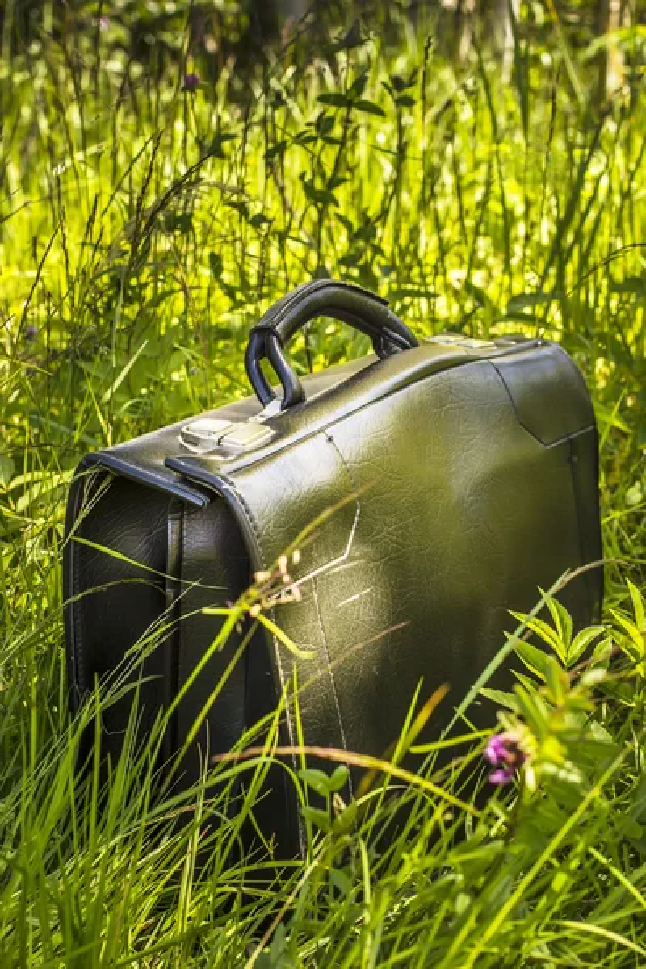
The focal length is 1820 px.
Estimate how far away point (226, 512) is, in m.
1.244
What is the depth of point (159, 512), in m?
1.276
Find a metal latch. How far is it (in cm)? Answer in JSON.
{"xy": [226, 433], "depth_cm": 128.1}
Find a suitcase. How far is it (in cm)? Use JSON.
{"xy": [331, 536], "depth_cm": 127.8}
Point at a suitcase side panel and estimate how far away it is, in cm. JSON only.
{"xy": [422, 538], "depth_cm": 134.9}
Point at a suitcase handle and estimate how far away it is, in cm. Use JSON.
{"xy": [307, 310], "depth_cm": 137.1}
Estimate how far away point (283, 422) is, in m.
1.305
